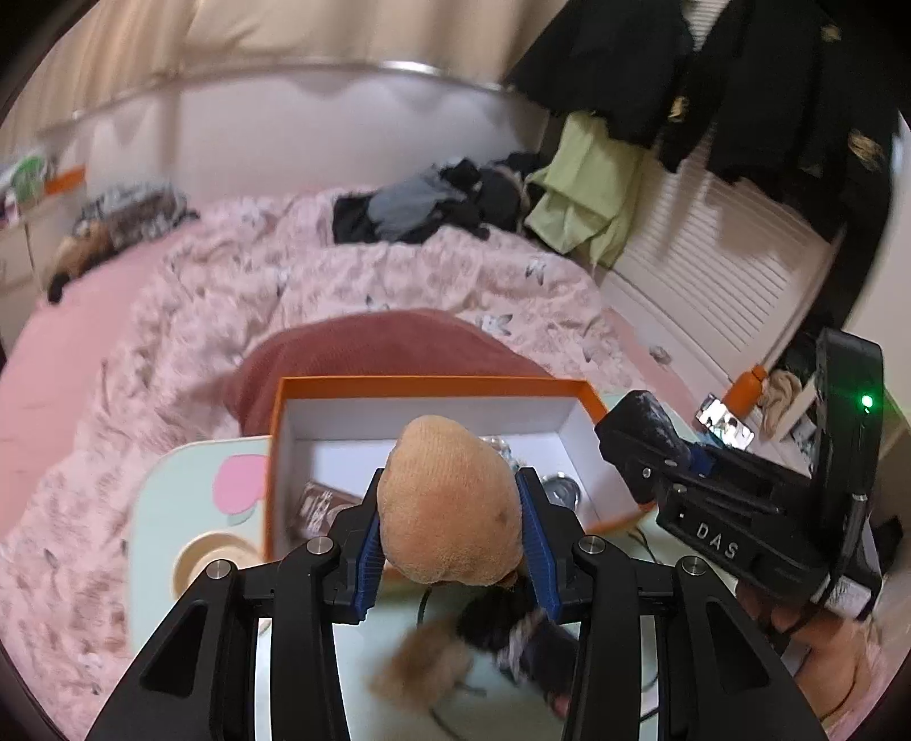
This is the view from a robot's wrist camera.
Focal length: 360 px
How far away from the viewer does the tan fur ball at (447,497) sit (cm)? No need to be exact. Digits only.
9
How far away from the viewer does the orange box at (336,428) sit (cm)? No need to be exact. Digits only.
25
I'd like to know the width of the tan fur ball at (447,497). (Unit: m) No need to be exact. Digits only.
0.04
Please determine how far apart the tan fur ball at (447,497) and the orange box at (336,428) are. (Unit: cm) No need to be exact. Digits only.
18
